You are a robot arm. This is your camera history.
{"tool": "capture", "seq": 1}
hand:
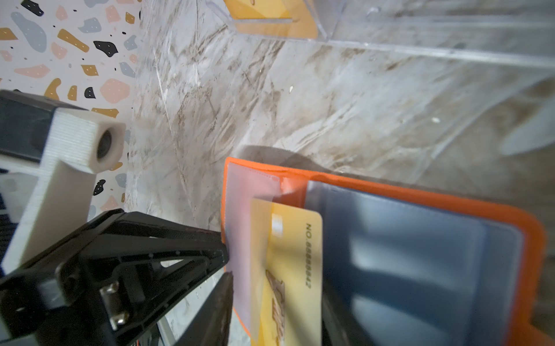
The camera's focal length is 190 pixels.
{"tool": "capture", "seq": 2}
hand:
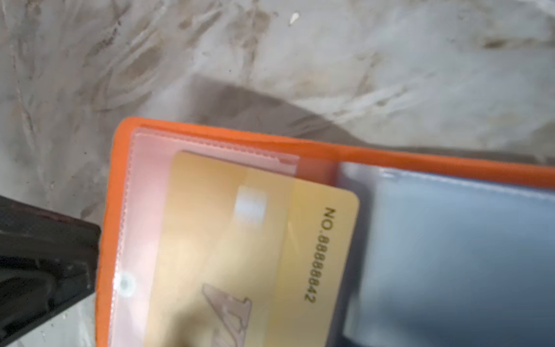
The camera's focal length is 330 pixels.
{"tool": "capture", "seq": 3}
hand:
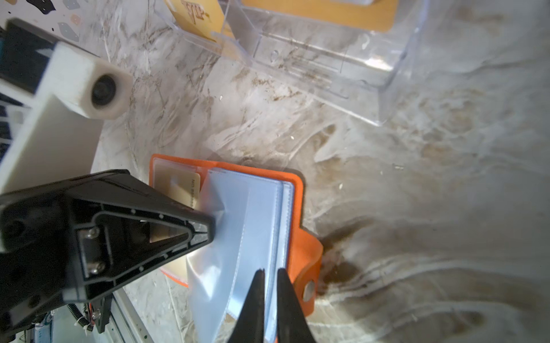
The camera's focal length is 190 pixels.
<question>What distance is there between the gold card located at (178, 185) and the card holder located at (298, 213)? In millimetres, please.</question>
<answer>105mm</answer>
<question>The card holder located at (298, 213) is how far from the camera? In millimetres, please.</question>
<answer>114mm</answer>
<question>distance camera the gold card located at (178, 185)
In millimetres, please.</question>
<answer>160mm</answer>
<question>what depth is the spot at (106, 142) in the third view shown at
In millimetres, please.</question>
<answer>319mm</answer>
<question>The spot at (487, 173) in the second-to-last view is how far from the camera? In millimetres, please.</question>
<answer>87mm</answer>
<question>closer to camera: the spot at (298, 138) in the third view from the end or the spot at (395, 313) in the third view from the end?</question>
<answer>the spot at (395, 313) in the third view from the end</answer>
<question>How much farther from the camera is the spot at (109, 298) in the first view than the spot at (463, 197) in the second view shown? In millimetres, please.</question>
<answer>32mm</answer>
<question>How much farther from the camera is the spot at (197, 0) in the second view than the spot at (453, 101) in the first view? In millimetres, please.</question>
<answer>62mm</answer>
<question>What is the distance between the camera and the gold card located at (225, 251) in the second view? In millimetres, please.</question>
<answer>91mm</answer>
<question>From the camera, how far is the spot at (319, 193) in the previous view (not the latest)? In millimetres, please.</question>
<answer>86mm</answer>
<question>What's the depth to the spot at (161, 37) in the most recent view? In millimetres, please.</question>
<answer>216mm</answer>
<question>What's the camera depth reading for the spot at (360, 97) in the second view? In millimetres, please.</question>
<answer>102mm</answer>
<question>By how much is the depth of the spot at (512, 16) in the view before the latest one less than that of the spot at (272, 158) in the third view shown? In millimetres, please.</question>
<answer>41mm</answer>
